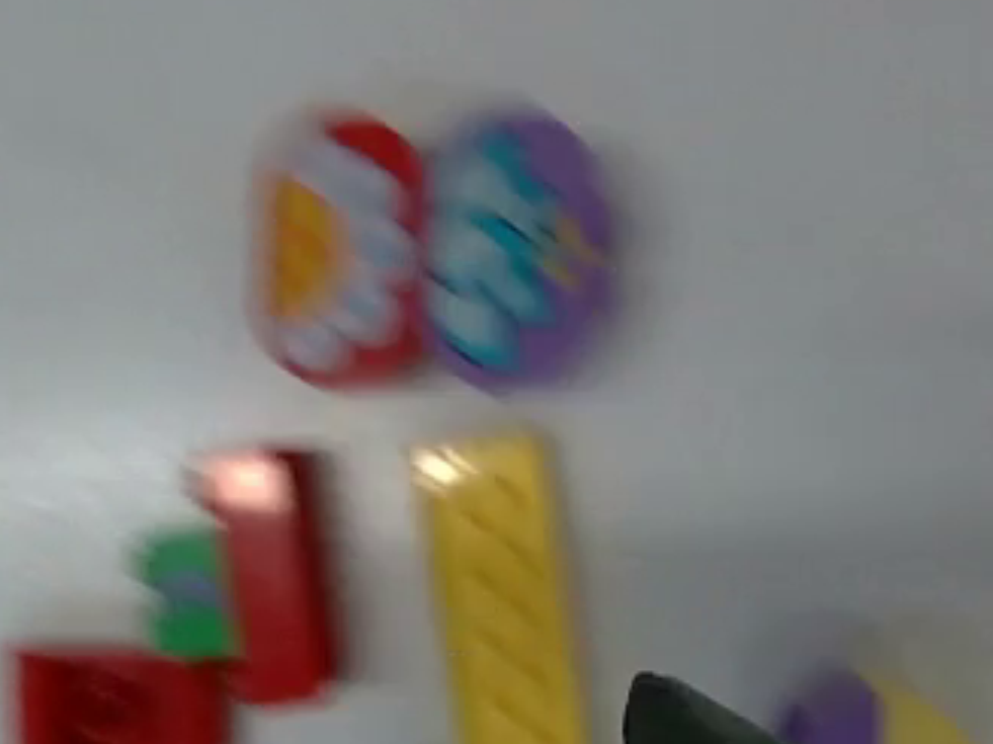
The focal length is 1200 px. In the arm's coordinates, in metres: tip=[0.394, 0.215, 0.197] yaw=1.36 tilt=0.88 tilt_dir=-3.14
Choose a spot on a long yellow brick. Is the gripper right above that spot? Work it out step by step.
Long yellow brick: pixel (505, 621)
Where the gripper would land: (475, 614)
Gap right in the picture ≈ 0.007 m
Gap up in the picture ≈ -0.001 m
Picture right, in the arm's axes = (cos(yaw), sin(yaw)) = (cos(1.36), sin(1.36)) = (0.209, 0.978)
Picture up, in the arm's axes = (-sin(yaw), cos(yaw)) = (-0.978, 0.209)
Move = gap right × picture right + gap up × picture up = 0.007 × (0.209, 0.978) + (-0.001) × (-0.978, 0.209) = (0.002, 0.007) m
Target = tip + move = (0.394, 0.215) + (0.002, 0.007) = (0.396, 0.222) m
Distance to move = √(0.002² + 0.007²) = 0.007 m
Lined up (within 0.02 m)? 0.007 < 0.02, so yes
